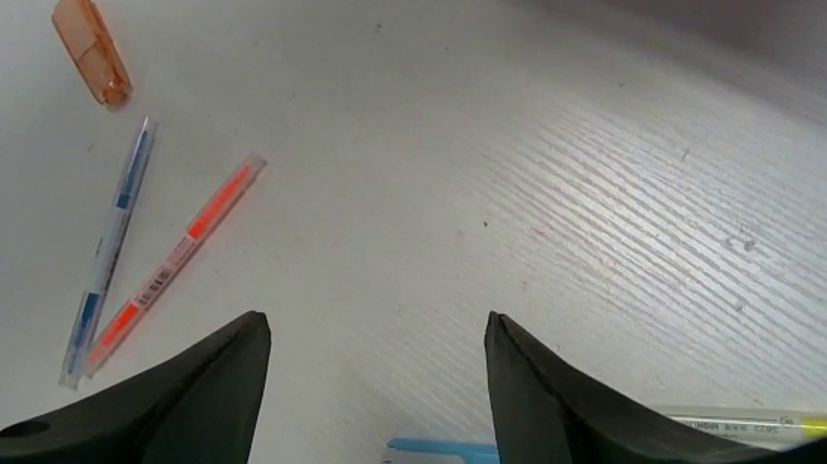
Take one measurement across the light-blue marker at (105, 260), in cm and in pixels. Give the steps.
Actual span: about 15.5 cm
Edge pixels: (67, 385), (149, 118)
Apparent span = sqrt((149 - 67)^2 + (385 - 118)^2) = 279 px
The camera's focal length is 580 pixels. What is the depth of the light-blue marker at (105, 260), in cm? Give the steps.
Distance = focal length * actual span / apparent span = 580 * 15.5 / 279 = 32.2 cm
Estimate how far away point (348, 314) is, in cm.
26.2
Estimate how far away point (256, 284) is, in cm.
28.2
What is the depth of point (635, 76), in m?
0.231
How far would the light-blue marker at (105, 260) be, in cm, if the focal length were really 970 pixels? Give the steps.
Distance = focal length * actual span / apparent span = 970 * 15.5 / 279 = 53.9 cm
